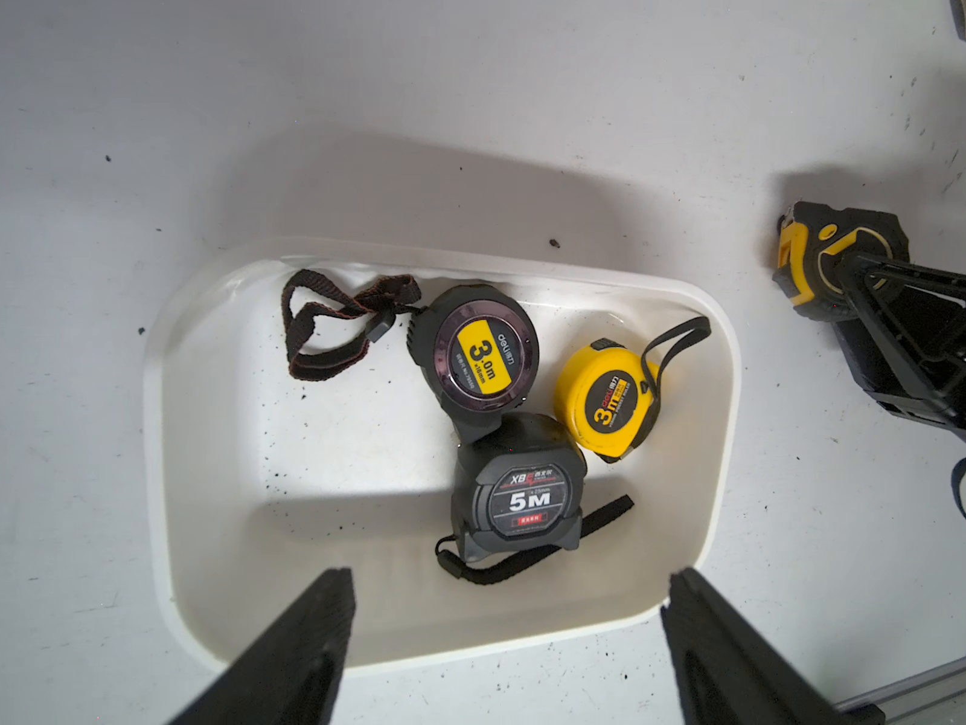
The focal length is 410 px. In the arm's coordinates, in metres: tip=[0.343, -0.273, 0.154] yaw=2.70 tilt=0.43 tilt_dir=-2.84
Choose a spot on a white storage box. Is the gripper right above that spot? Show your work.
White storage box: at (302, 476)
Spot straight below the gripper: (431, 407)
Gap right in the image: about -0.068 m
Gap up in the image: about -0.030 m
Image right, in the arm's axes = (cos(yaw), sin(yaw)) = (cos(2.70), sin(2.70)) = (-0.904, 0.427)
Image up, in the arm's axes = (-sin(yaw), cos(yaw)) = (-0.427, -0.904)
Move = gap right * image right + gap up * image up = -0.068 * (-0.904, 0.427) + (-0.030) * (-0.427, -0.904) = (0.074, -0.002) m
Target = tip + move = (0.343, -0.273) + (0.074, -0.002) = (0.417, -0.275) m
Distance to move = sqrt(0.074^2 + (-0.002)^2) = 0.074 m
Lined up (within 0.02 m)? 0.074 >= 0.02, so no
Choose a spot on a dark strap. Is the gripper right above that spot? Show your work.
Dark strap: at (519, 560)
Spot straight below the gripper: (431, 407)
Gap right in the image: about 0.040 m
Gap up in the image: about -0.077 m
Image right, in the arm's axes = (cos(yaw), sin(yaw)) = (cos(2.70), sin(2.70)) = (-0.904, 0.427)
Image up, in the arm's axes = (-sin(yaw), cos(yaw)) = (-0.427, -0.904)
Move = gap right * image right + gap up * image up = 0.040 * (-0.904, 0.427) + (-0.077) * (-0.427, -0.904) = (-0.003, 0.087) m
Target = tip + move = (0.343, -0.273) + (-0.003, 0.087) = (0.340, -0.186) m
Distance to move = sqrt((-0.003)^2 + 0.087^2) = 0.087 m
Lined up (within 0.02 m)? 0.087 >= 0.02, so no
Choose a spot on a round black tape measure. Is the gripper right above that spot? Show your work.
Round black tape measure: at (471, 336)
Spot straight below the gripper: (431, 407)
Gap right in the image: about 0.015 m
Gap up in the image: about 0.041 m
Image right, in the arm's axes = (cos(yaw), sin(yaw)) = (cos(2.70), sin(2.70)) = (-0.904, 0.427)
Image up, in the arm's axes = (-sin(yaw), cos(yaw)) = (-0.427, -0.904)
Move = gap right * image right + gap up * image up = 0.015 * (-0.904, 0.427) + 0.041 * (-0.427, -0.904) = (-0.031, -0.031) m
Target = tip + move = (0.343, -0.273) + (-0.031, -0.031) = (0.312, -0.304) m
Distance to move = sqrt((-0.031)^2 + (-0.031)^2) = 0.044 m
Lined up (within 0.02 m)? 0.044 >= 0.02, so no
